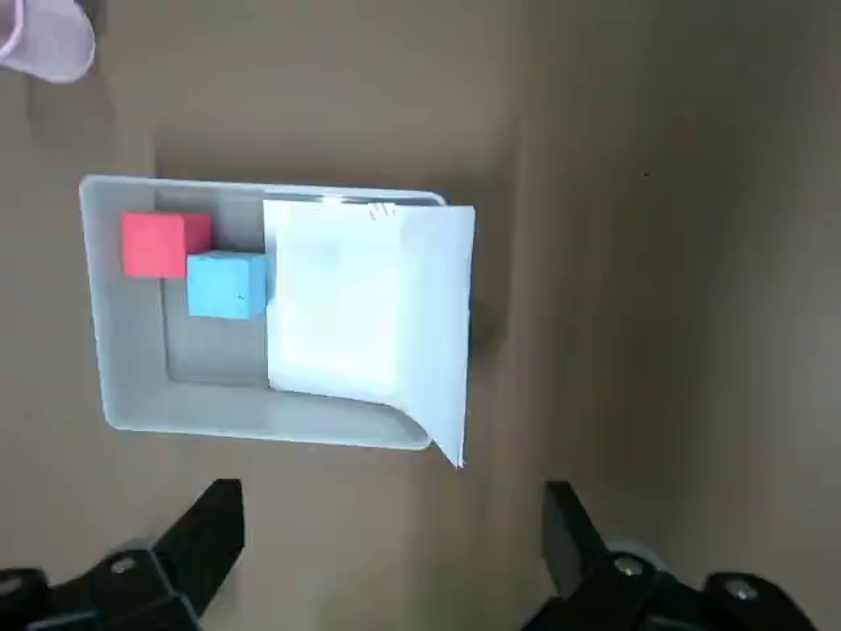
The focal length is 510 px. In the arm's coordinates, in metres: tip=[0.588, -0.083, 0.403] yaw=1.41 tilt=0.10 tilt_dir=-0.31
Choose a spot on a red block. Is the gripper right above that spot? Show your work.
Red block: at (159, 239)
Going straight down, the gripper lands at: (426, 289)
Offset right in the picture ≈ -0.255 m
Offset up in the picture ≈ 0.055 m
Picture right, in the arm's axes = (cos(yaw), sin(yaw)) = (cos(1.41), sin(1.41)) = (0.160, 0.987)
Picture up, in the arm's axes = (-sin(yaw), cos(yaw)) = (-0.987, 0.160)
Move = offset right × picture right + offset up × picture up = -0.255 × (0.160, 0.987) + 0.055 × (-0.987, 0.160) = (-0.095, -0.243) m
Target = tip + move = (0.588, -0.083) + (-0.095, -0.243) = (0.493, -0.326) m
Length of the move = √((-0.095)² + (-0.243)²) = 0.261 m
Lined up (within 0.02 m)? 0.261 ≥ 0.02, so no
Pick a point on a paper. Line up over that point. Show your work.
Paper: at (369, 312)
Going straight down, the gripper lands at: (426, 289)
Offset right in the picture ≈ -0.063 m
Offset up in the picture ≈ -0.029 m
Picture right, in the arm's axes = (cos(yaw), sin(yaw)) = (cos(1.41), sin(1.41)) = (0.160, 0.987)
Picture up, in the arm's axes = (-sin(yaw), cos(yaw)) = (-0.987, 0.160)
Move = offset right × picture right + offset up × picture up = -0.063 × (0.160, 0.987) + (-0.029) × (-0.987, 0.160) = (0.019, -0.067) m
Target = tip + move = (0.588, -0.083) + (0.019, -0.067) = (0.607, -0.150) m
Length of the move = √(0.019² + (-0.067)²) = 0.070 m
Lined up already (within 0.02 m)? 0.070 ≥ 0.02, so no
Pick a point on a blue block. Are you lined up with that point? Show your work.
Blue block: at (226, 281)
Going straight down, the gripper lands at: (426, 289)
Offset right in the picture ≈ -0.193 m
Offset up in the picture ≈ 0.013 m
Picture right, in the arm's axes = (cos(yaw), sin(yaw)) = (cos(1.41), sin(1.41)) = (0.160, 0.987)
Picture up, in the arm's axes = (-sin(yaw), cos(yaw)) = (-0.987, 0.160)
Move = offset right × picture right + offset up × picture up = -0.193 × (0.160, 0.987) + 0.013 × (-0.987, 0.160) = (-0.044, -0.188) m
Target = tip + move = (0.588, -0.083) + (-0.044, -0.188) = (0.544, -0.271) m
Length of the move = √((-0.044)² + (-0.188)²) = 0.193 m
Lined up (within 0.02 m)? 0.193 ≥ 0.02, so no
